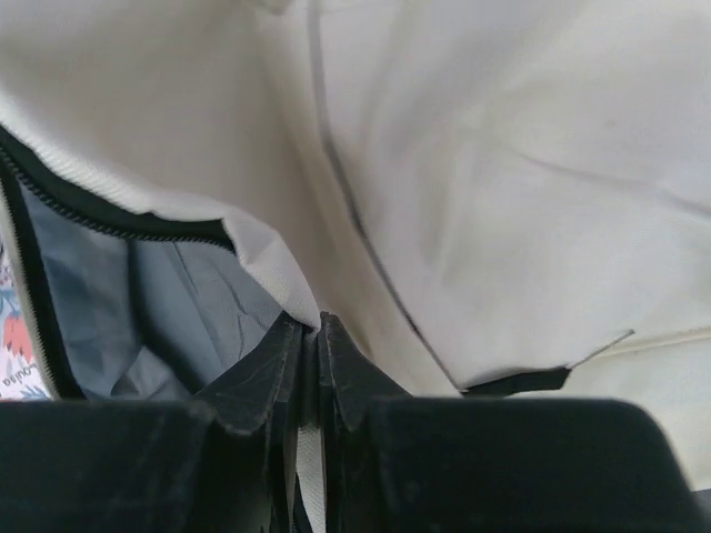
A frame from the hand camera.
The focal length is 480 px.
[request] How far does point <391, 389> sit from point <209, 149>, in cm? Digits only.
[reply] 13.0
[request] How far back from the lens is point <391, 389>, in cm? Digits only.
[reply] 8.9
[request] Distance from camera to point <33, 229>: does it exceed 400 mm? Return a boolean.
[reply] False
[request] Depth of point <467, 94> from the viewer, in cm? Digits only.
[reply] 20.0
